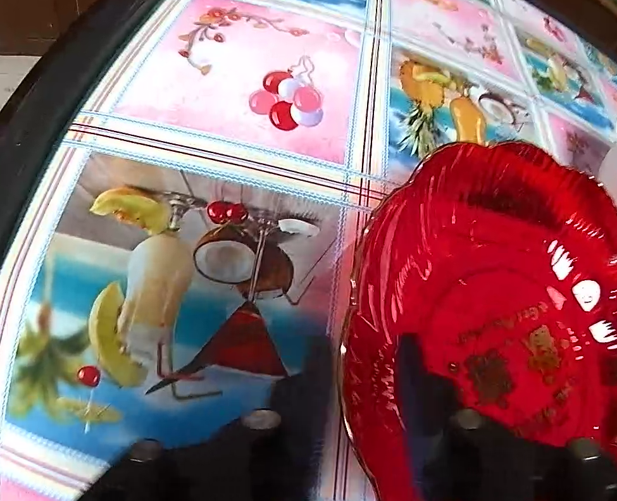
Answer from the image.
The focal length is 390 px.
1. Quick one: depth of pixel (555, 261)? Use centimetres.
18 centimetres
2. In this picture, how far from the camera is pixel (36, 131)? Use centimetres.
15 centimetres
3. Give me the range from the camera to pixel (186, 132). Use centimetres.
17 centimetres
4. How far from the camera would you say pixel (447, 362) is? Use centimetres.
15 centimetres
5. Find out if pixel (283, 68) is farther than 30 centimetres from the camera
no
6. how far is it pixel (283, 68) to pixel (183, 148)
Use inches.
3 inches
